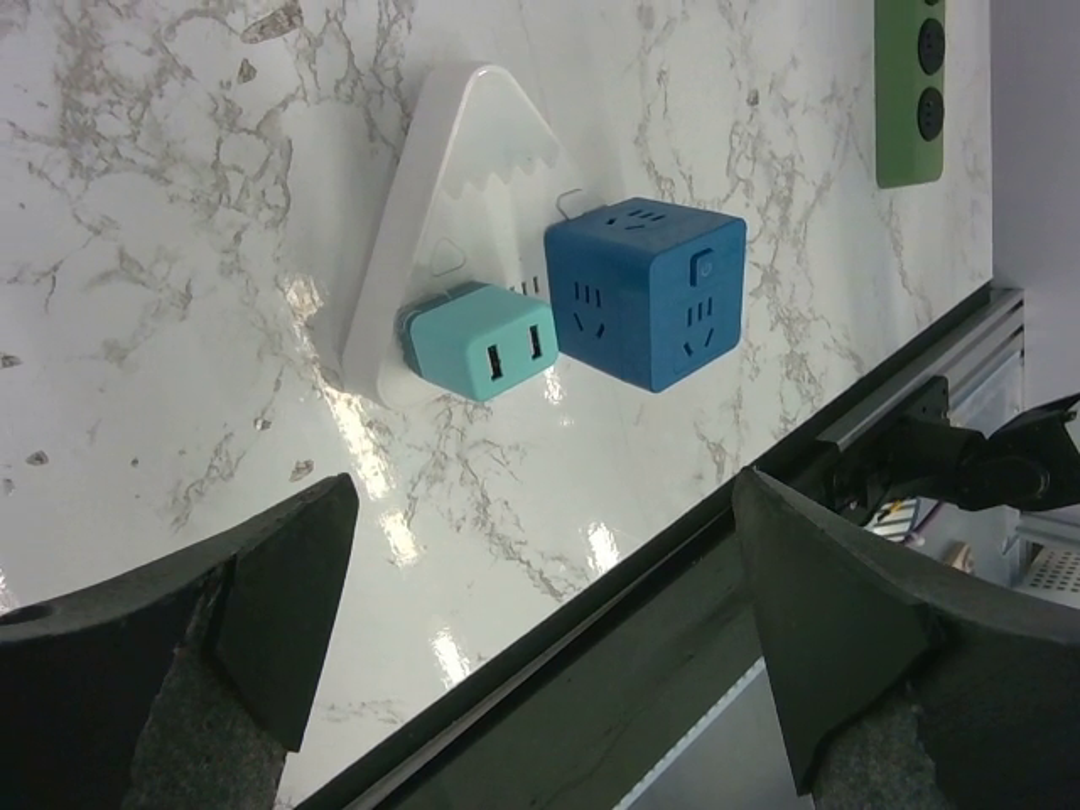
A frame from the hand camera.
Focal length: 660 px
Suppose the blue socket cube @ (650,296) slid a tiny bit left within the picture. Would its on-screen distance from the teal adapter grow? No
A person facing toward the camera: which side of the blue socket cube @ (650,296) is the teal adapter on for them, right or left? Right
